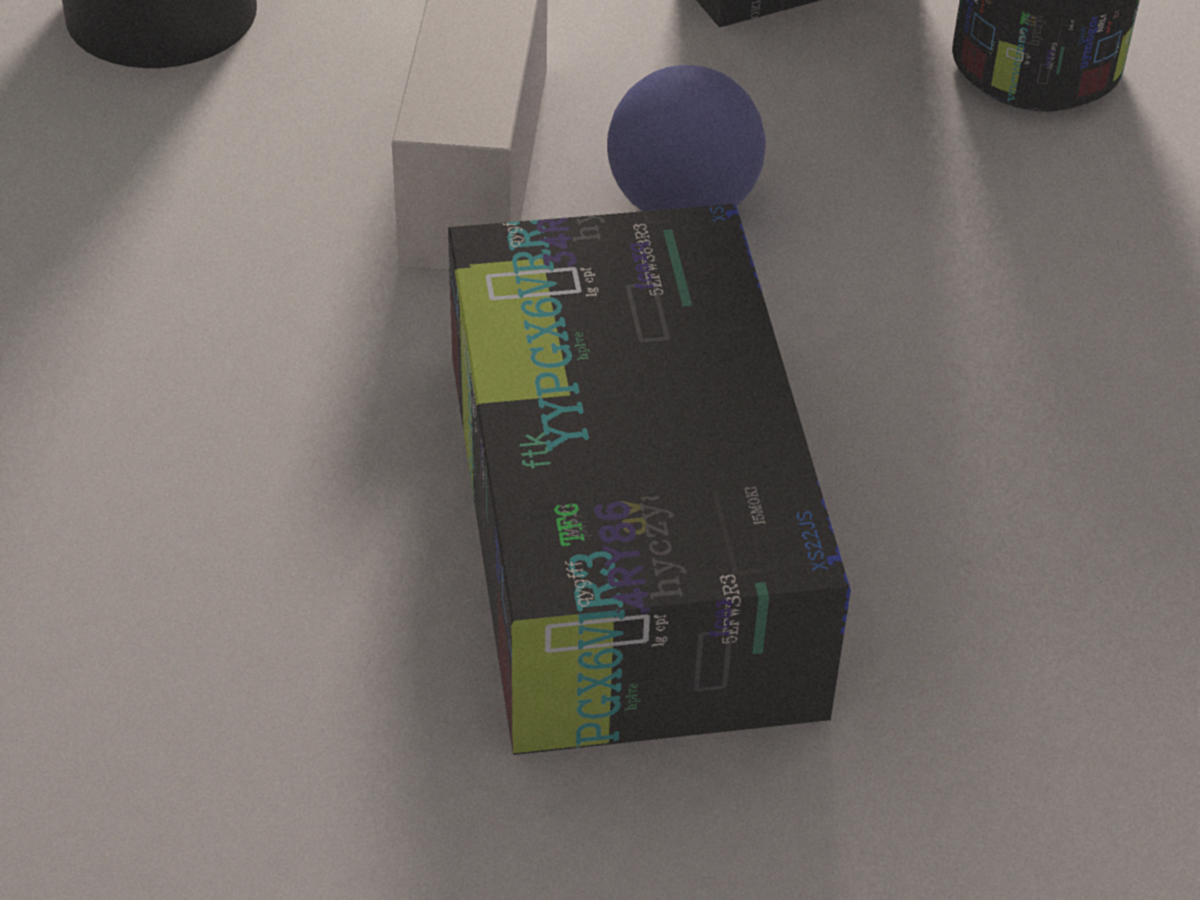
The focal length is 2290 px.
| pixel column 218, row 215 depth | 829 mm |
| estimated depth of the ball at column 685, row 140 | 789 mm |
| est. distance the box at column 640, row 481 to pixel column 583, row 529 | 25 mm |
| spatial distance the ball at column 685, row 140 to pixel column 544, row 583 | 219 mm |
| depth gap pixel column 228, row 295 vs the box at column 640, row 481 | 141 mm |
